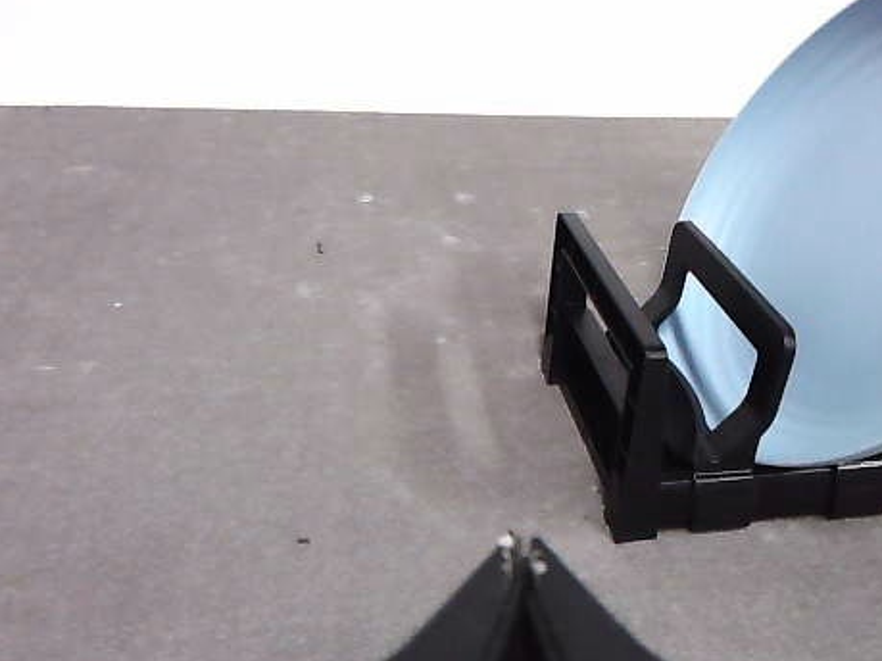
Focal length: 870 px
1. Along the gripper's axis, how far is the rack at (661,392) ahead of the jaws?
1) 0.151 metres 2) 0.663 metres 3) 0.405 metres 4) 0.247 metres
1) 0.151 metres
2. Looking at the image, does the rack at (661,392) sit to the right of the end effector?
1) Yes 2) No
1) Yes
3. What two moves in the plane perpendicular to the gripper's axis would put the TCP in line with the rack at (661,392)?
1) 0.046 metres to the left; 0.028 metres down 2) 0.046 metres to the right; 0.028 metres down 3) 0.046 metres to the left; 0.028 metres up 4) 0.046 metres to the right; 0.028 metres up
2) 0.046 metres to the right; 0.028 metres down
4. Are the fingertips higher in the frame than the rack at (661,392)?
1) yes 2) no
2) no
